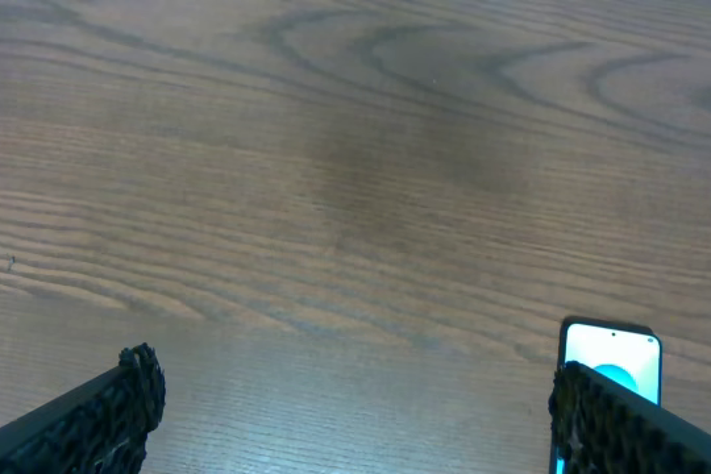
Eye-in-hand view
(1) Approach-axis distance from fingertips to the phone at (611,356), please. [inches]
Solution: 7.0in
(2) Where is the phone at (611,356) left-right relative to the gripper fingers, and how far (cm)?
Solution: right by 19.3cm
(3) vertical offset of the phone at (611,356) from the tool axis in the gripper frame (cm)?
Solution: down by 15.0cm
